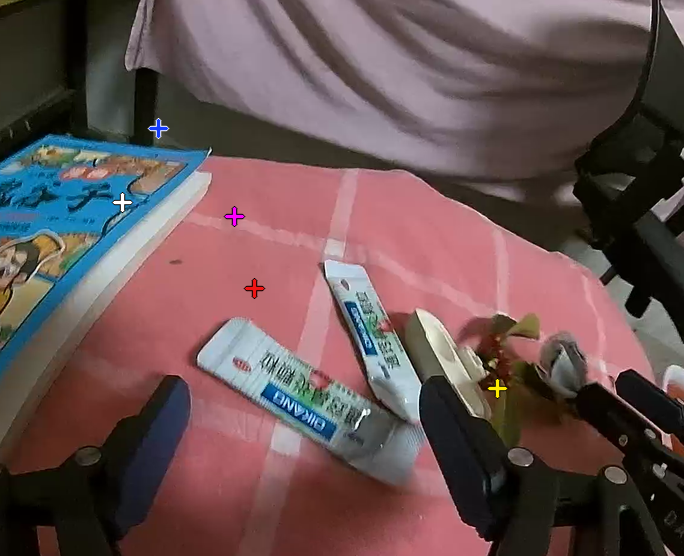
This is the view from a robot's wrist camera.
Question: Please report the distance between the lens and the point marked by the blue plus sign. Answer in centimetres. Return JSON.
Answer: {"estimate_cm": 98.2}

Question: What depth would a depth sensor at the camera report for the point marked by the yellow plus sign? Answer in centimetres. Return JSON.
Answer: {"estimate_cm": 14.6}

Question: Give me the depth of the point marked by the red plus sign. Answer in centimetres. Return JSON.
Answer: {"estimate_cm": 15.2}

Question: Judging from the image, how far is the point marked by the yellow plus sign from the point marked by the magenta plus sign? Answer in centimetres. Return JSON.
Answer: {"estimate_cm": 15.3}

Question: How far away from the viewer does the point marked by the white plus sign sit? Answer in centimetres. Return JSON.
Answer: {"estimate_cm": 14.4}

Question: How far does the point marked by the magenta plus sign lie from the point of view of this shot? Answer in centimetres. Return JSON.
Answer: {"estimate_cm": 18.5}

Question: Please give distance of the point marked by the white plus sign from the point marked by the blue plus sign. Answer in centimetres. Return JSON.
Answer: {"estimate_cm": 105.4}

